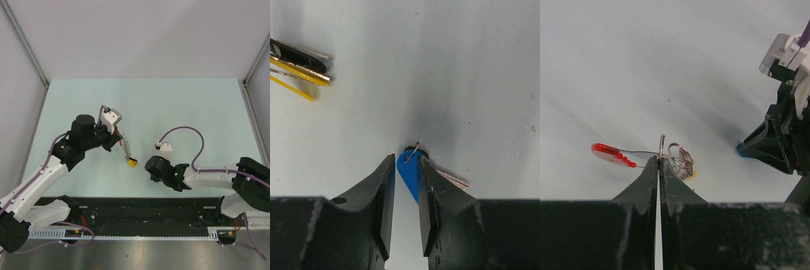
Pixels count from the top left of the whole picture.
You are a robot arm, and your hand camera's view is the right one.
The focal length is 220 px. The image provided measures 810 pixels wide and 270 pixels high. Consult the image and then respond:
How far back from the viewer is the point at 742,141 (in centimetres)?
37.1

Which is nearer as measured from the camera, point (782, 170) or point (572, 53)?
point (782, 170)

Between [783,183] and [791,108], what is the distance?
17.3 centimetres

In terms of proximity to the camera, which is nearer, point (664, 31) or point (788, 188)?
point (788, 188)

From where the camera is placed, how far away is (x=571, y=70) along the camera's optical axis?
1.238 feet

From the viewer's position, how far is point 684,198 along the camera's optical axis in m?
0.08

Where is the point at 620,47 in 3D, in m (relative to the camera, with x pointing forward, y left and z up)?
(0.398, 0.100, 0.162)

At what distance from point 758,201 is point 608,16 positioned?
16.74 inches

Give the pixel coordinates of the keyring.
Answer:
[677,160]

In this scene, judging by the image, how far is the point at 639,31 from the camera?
0.41m

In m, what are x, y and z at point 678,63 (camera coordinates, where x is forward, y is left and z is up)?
(0.400, -0.005, 0.130)

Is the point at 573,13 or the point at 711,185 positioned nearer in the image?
the point at 711,185

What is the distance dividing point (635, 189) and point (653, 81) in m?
0.32

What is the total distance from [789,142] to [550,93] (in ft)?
1.21

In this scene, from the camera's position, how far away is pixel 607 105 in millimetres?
367

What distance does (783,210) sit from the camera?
3.5 centimetres

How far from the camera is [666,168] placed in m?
0.12

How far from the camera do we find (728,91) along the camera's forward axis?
0.39 metres
